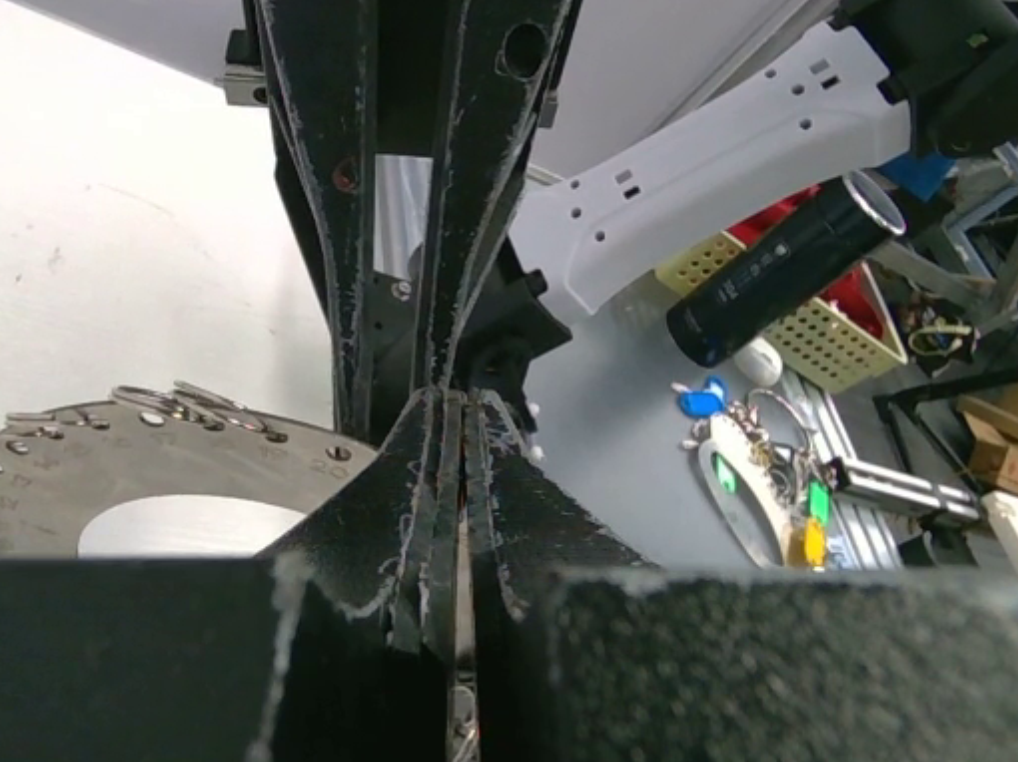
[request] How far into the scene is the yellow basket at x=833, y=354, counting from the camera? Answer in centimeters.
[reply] It's about 87.0 cm away.
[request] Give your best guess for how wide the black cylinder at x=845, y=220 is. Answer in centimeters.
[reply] About 6.5 cm.
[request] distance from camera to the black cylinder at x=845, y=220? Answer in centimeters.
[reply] Approximately 67.9 cm.
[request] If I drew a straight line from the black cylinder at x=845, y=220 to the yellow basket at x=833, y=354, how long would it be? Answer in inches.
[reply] Approximately 9.2 in.
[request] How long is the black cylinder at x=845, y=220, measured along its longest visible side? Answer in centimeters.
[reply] It's 21.0 cm long.
